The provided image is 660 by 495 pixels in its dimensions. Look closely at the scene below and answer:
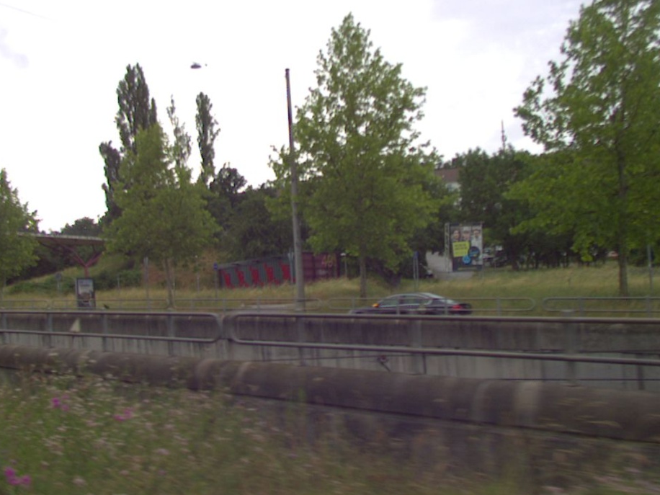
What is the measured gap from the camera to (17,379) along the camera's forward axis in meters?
7.97

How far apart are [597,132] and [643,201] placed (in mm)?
2995

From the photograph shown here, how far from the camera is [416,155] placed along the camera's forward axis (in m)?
36.2

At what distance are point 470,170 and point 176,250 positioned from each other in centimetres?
3057

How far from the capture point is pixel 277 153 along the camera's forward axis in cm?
3522

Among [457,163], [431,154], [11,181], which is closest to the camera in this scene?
[431,154]

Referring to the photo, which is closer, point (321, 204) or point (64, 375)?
point (64, 375)

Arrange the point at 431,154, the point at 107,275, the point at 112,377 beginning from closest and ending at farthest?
the point at 112,377, the point at 431,154, the point at 107,275

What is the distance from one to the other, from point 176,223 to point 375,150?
50.9 ft

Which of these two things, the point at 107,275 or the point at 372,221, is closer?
the point at 372,221

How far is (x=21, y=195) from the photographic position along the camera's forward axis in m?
57.5

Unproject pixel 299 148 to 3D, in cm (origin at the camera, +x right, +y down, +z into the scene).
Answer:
(-158, -469, 3564)

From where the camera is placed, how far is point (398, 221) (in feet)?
117

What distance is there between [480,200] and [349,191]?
3367cm

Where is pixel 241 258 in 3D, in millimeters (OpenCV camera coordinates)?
(-8535, 1020, 68520)

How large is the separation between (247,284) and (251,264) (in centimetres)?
164

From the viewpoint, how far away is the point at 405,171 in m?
34.2

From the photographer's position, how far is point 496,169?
69373mm

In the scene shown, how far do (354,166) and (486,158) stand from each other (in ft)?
117

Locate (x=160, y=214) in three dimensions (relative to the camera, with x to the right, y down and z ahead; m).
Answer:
(-10.75, -2.03, 44.60)

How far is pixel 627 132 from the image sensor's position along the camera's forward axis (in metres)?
28.9

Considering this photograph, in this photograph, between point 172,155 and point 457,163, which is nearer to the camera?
point 172,155

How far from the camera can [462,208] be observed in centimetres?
6681
